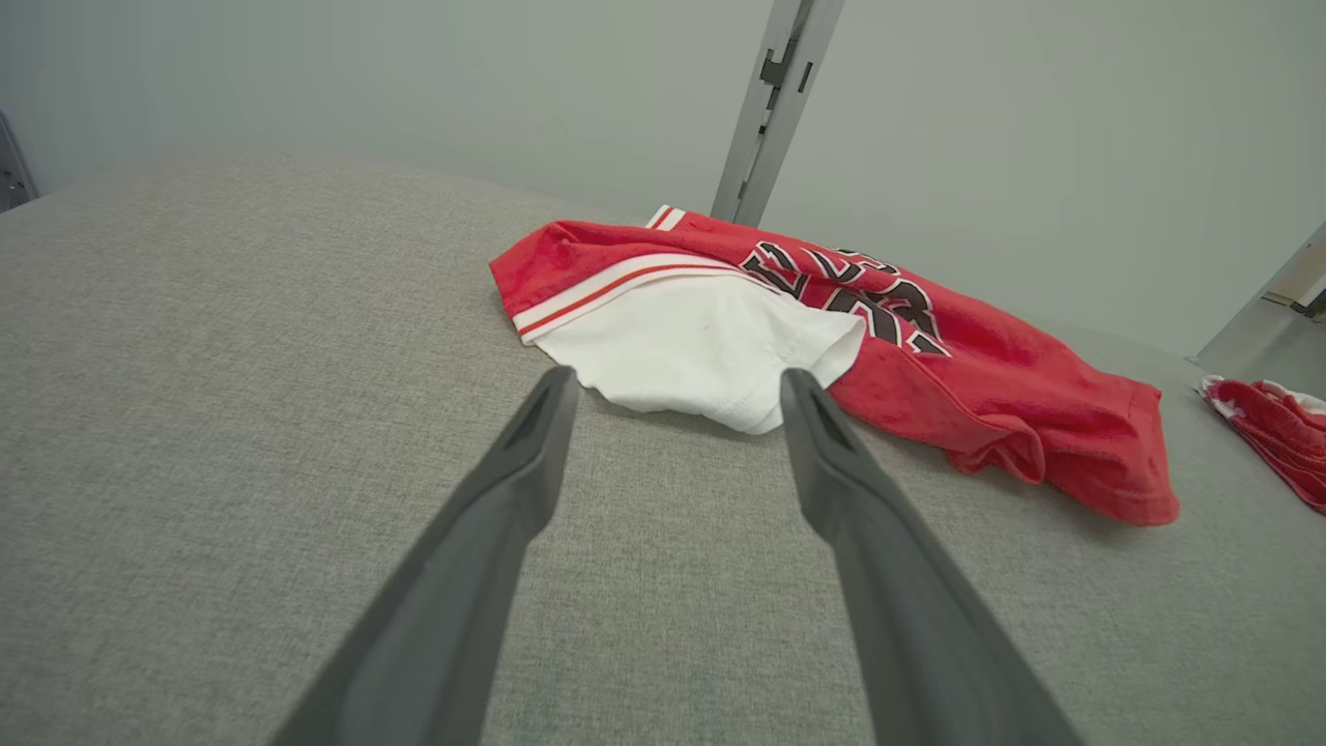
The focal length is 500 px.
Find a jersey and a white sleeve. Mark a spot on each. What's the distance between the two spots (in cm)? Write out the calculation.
Jersey: pixel (932, 384), depth ≈ 24.3 cm
White sleeve: pixel (704, 347), depth ≈ 24.4 cm
Gap in the image plane ≈ 11.2 cm
Depth gap = 24.4 - 24.3 = 0.1 cm
Straight-line distance = √(gap in the image plane² + depth gap²) = √(11.2² + 0.1²) = 11.2 cm
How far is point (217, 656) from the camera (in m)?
0.134
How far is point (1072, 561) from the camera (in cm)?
23.2
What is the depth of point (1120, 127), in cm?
69.0
